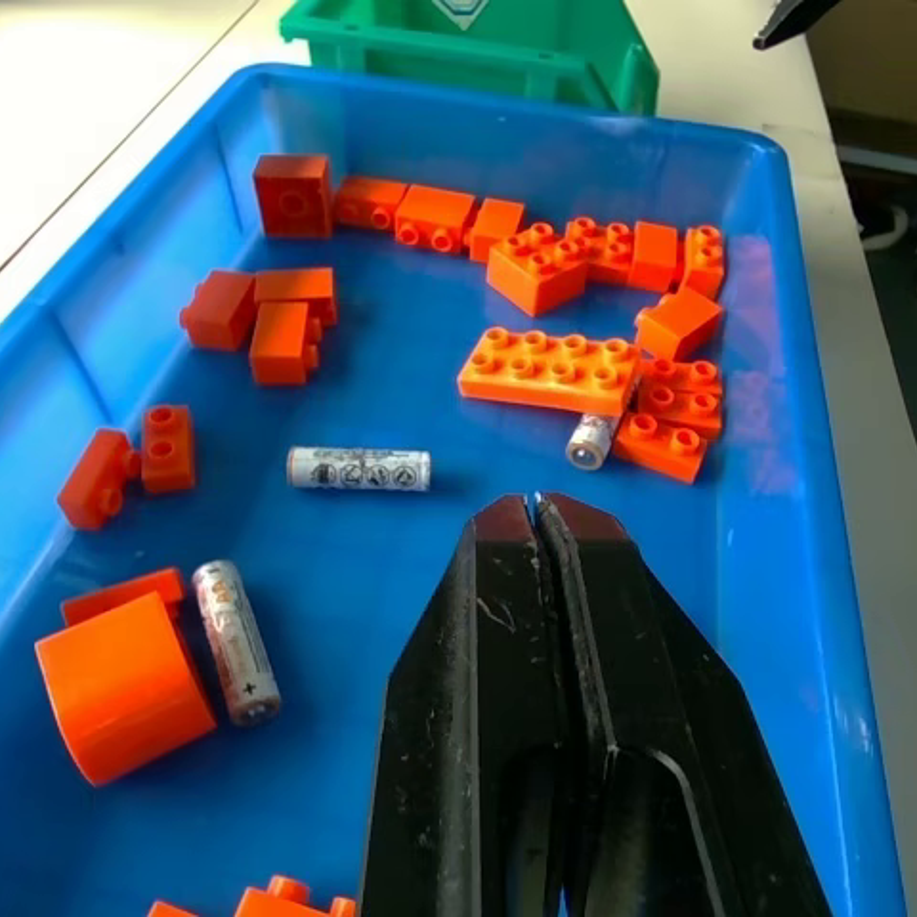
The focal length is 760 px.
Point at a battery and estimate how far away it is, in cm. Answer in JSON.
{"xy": [247, 679], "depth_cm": 18.8}
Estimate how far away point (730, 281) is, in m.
0.292
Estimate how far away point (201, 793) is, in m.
0.182
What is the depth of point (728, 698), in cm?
6.3
